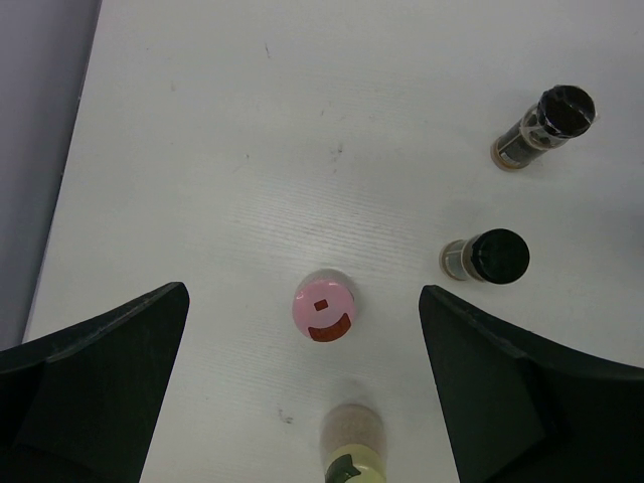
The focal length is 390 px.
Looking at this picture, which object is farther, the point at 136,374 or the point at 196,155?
the point at 196,155

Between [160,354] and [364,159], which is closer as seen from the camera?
[160,354]

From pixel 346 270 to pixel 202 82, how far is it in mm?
250

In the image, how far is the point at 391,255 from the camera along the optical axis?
1.285ft

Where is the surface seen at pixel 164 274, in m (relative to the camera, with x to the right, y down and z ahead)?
(-0.158, 0.027, 0.403)

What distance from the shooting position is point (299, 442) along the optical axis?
38.5 cm

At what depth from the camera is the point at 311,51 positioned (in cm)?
41.0

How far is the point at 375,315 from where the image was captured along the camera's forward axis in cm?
38.9

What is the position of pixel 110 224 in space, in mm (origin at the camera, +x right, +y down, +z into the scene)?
(-219, -24, 410)

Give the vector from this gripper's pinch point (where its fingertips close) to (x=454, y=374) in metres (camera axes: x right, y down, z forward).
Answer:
(0.045, 0.020, -0.036)

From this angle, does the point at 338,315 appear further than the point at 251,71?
No

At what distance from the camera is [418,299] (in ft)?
1.272

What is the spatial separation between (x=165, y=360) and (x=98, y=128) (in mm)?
381

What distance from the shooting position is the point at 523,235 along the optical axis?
38.5 cm

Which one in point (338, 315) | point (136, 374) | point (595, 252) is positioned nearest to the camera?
point (136, 374)

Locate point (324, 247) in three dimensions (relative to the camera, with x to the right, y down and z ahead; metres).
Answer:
(0.006, -0.001, 0.396)

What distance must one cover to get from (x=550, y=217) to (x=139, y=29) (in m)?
0.474

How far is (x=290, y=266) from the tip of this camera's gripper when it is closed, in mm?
248

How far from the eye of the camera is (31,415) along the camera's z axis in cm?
7.0

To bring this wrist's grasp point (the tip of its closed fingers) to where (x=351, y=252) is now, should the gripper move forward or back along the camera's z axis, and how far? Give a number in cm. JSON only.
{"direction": "forward", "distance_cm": 24.5}

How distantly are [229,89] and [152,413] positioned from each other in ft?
1.205

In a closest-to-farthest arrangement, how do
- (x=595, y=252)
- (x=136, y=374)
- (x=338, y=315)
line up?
1. (x=136, y=374)
2. (x=338, y=315)
3. (x=595, y=252)

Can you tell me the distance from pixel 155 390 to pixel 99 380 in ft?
0.109

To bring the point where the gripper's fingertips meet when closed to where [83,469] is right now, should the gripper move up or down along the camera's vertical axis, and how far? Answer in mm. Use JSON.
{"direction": "down", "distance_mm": 32}

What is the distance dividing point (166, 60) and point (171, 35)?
28 mm

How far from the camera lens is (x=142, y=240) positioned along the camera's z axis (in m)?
0.407

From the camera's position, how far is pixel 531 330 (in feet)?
1.245
